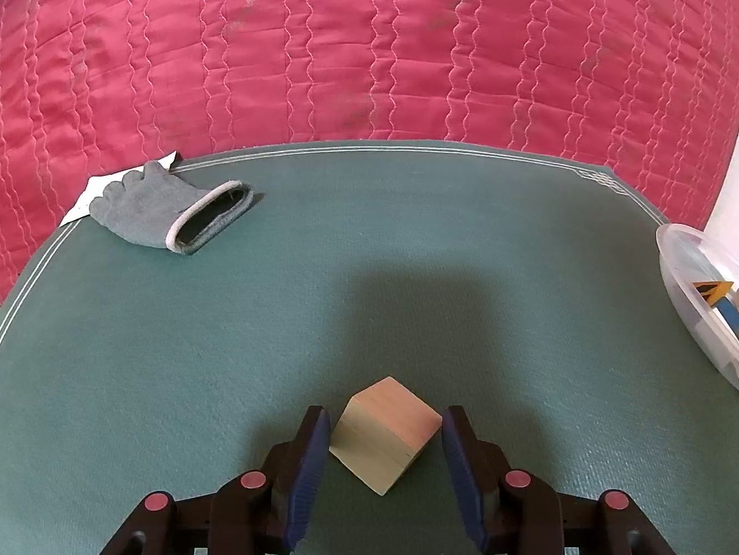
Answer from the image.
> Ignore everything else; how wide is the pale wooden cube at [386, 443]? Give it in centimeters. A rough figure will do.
3 centimeters
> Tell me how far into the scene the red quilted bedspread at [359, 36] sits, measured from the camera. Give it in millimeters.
287 millimeters
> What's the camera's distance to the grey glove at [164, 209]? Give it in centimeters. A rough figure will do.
22 centimeters
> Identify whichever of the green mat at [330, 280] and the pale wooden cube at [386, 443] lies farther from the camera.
the green mat
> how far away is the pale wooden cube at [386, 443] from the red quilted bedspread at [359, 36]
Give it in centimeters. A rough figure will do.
41 centimeters
